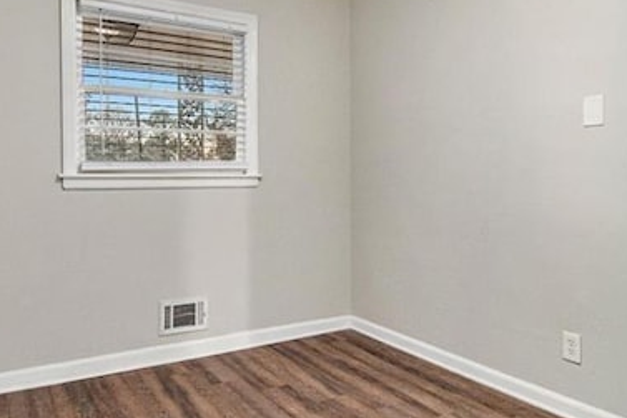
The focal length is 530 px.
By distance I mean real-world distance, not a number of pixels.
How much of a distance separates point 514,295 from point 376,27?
192cm

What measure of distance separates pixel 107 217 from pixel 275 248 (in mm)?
1117

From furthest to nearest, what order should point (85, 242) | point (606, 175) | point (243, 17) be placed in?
point (243, 17) → point (85, 242) → point (606, 175)

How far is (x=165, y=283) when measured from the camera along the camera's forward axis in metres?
3.05

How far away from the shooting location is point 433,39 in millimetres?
3126

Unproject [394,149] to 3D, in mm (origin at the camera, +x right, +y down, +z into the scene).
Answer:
(516, -386, 3425)

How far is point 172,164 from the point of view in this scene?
3.09 m

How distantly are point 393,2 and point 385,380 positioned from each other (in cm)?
230

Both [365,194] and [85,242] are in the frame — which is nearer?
[85,242]

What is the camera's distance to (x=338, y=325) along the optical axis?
3.78 m

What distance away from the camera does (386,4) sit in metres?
3.45

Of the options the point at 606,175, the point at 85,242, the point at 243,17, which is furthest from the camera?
the point at 243,17

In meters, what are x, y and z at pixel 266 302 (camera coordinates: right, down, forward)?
(-0.31, 0.61, 3.46)

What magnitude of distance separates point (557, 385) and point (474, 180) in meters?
1.07

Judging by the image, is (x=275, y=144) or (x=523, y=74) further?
(x=275, y=144)

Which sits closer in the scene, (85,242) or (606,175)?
(606,175)

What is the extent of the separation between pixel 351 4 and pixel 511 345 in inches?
97.4

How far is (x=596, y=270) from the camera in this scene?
2.38 m

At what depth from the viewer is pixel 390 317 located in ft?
11.5

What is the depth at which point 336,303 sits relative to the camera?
3.79 metres

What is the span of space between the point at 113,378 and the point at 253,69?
6.62 ft

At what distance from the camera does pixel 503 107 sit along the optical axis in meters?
2.74

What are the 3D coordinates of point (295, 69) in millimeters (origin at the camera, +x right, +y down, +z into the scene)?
(-129, -941, 3534)
